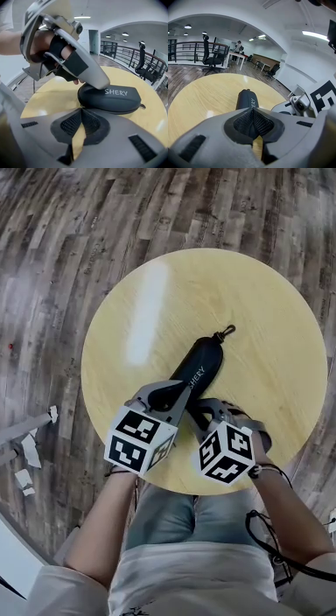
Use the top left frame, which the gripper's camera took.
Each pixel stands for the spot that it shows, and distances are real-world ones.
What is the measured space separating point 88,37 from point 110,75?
4925 mm

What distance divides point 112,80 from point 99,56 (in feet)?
14.20

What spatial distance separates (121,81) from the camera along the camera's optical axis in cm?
19.7

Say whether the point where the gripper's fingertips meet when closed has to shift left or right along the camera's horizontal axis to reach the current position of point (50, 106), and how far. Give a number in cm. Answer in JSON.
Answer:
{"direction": "left", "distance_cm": 9.3}

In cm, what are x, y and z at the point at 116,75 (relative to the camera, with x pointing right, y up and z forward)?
(17.0, 4.1, 22.9)

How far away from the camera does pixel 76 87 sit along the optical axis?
0.627 ft

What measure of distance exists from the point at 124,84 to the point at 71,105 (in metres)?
0.22

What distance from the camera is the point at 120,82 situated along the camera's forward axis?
7.42 inches

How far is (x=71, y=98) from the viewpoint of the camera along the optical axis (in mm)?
154

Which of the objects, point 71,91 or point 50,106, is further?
point 71,91

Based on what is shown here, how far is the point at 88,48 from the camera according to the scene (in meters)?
3.88

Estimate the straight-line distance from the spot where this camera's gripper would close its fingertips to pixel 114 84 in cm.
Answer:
16.5

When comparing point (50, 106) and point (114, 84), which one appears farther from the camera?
point (114, 84)

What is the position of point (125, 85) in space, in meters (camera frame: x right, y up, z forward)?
(0.172, -0.008, 0.173)

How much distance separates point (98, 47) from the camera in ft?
12.44

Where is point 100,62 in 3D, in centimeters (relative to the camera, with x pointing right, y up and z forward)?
(94.9, 119.1, 257.0)

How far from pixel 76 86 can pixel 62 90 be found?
56 millimetres

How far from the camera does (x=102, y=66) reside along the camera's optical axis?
1.035ft

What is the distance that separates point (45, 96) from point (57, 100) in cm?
6.0

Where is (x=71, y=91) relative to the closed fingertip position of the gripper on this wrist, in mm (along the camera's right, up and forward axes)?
(-35, 25, 71)

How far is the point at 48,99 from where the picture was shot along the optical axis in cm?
14.9

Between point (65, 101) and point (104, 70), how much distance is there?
262mm

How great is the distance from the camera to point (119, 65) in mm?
2234
